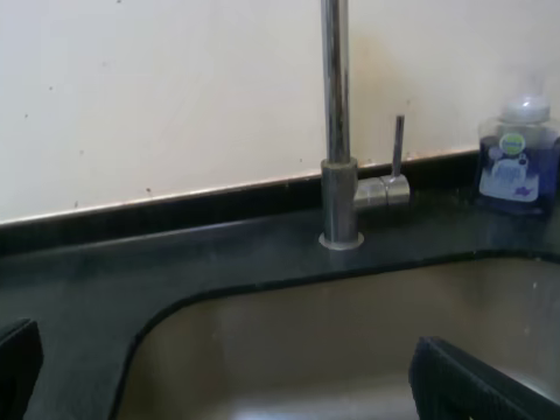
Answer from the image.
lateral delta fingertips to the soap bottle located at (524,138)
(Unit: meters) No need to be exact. right 0.31m
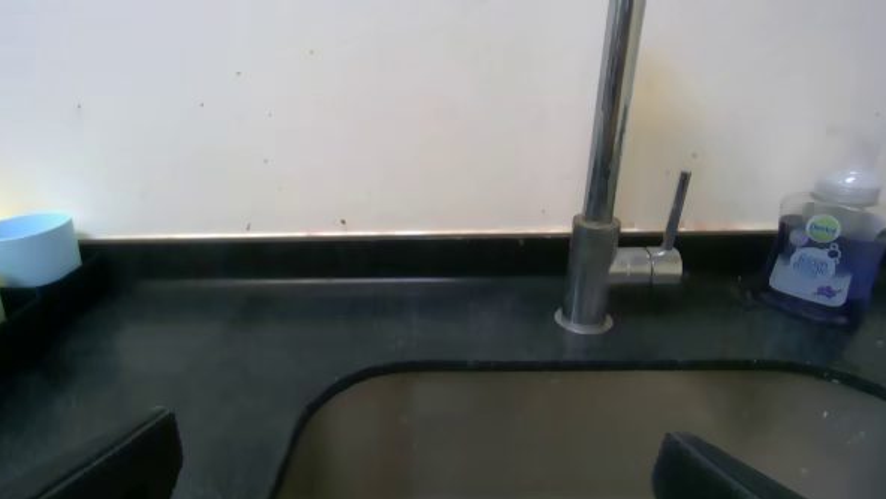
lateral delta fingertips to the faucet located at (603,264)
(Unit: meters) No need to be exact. right 0.14m
